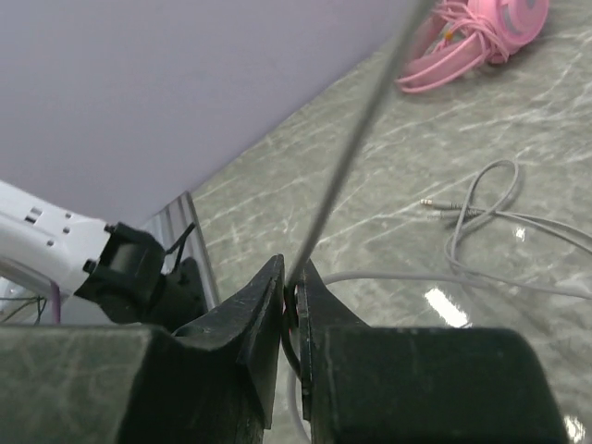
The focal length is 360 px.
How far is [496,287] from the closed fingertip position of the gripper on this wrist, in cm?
23.3

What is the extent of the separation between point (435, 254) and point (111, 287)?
1.047 feet

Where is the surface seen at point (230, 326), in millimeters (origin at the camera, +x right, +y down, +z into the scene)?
(-16, 23, 79)

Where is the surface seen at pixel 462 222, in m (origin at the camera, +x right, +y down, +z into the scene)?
(0.159, 0.002, 0.361)

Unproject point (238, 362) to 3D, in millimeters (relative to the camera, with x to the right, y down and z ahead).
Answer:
(-12, 26, 67)

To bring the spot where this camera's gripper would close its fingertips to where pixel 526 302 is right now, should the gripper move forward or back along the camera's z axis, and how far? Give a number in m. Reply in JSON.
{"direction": "forward", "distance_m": 0.137}

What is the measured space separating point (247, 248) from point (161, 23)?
36.4 centimetres

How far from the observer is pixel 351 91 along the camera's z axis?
62.8cm

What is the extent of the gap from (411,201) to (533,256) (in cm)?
13.8

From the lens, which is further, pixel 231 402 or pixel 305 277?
pixel 305 277

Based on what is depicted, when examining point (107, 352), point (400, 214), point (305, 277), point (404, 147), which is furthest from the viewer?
point (404, 147)

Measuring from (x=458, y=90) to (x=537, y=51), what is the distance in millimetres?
102

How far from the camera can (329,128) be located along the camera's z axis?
0.589 meters

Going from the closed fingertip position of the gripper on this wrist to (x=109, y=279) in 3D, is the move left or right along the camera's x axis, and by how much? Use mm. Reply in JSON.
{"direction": "left", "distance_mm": 183}

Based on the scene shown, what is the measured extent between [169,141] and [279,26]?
0.892 feet

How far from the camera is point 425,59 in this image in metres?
0.480

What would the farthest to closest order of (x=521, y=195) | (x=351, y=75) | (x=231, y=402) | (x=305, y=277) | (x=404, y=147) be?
(x=351, y=75)
(x=404, y=147)
(x=521, y=195)
(x=305, y=277)
(x=231, y=402)

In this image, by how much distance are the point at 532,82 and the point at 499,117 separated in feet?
0.208

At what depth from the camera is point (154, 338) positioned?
0.038m

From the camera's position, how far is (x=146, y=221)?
699 mm

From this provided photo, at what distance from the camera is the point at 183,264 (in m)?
0.534

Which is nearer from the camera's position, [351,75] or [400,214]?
[400,214]

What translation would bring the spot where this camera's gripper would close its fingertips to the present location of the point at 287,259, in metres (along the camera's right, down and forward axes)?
(-0.014, 0.030, 0.303)

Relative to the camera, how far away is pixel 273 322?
0.364ft

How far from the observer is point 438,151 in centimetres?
43.7

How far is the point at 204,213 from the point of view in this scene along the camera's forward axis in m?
0.622
